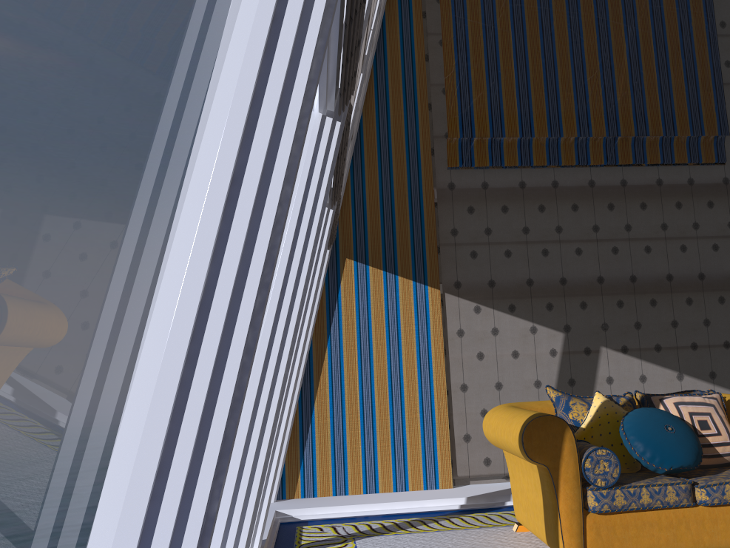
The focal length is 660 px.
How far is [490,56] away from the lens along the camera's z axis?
5.97 metres

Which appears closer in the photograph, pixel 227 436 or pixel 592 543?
pixel 227 436

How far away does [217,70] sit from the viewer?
11.0 ft

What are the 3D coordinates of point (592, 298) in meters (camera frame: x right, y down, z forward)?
(2.05, 0.22, 5.87)

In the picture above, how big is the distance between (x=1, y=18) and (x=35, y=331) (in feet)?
34.0

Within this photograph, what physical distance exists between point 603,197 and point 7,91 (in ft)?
68.9

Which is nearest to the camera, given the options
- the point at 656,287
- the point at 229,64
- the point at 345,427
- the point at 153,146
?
the point at 229,64

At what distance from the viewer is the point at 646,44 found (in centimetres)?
610

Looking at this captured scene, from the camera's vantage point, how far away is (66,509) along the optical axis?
60.6 ft

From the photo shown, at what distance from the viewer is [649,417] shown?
3.77m

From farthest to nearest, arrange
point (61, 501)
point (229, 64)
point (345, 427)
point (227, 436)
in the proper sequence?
1. point (61, 501)
2. point (345, 427)
3. point (229, 64)
4. point (227, 436)

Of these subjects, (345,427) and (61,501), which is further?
(61,501)

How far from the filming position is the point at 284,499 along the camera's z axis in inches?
213

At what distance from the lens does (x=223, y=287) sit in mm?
1101

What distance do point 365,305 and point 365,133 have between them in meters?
1.55

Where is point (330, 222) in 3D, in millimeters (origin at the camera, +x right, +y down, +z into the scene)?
(-223, -328, 4227)

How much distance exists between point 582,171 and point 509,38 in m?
1.40

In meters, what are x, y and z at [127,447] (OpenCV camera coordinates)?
(-1.12, 0.82, 3.13)

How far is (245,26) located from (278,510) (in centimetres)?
345

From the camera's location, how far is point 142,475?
104 cm

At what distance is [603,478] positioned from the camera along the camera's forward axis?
11.5 feet

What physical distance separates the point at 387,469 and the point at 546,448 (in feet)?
7.34

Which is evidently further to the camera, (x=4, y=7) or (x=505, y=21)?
(x=4, y=7)
